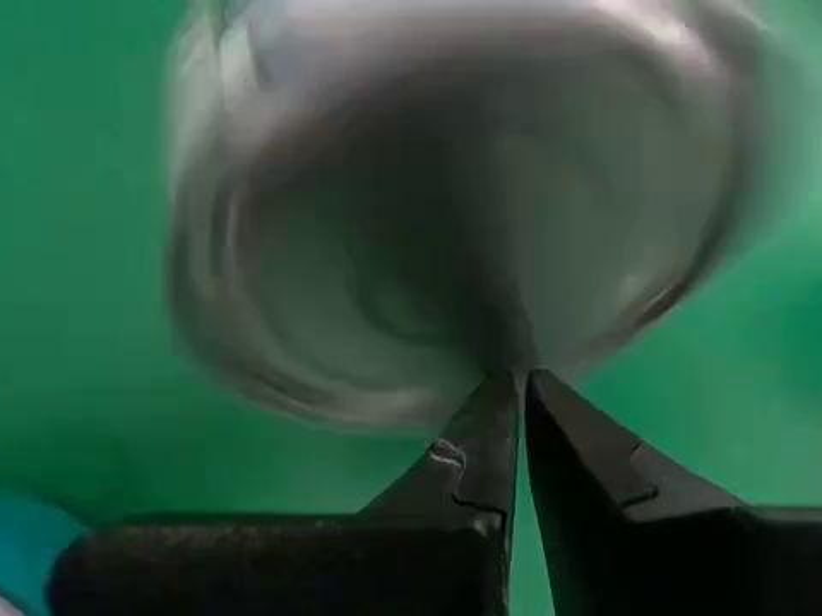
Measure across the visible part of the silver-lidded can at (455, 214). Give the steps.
Real span ≈ 13.8 cm
Endpoints: (175, 214), (742, 214)
Apparent span = 742 − 175 = 567 px
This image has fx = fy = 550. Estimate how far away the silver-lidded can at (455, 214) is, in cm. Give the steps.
Depth = focal length × real span ÷ apparent span = 550 × 13.8 ÷ 567 = 13.4 cm
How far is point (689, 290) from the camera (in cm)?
14.3
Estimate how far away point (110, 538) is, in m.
0.03
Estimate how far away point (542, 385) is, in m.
0.09
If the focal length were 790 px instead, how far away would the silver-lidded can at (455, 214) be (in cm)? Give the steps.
Depth = focal length × real span ÷ apparent span = 790 × 13.8 ÷ 567 = 19.2 cm
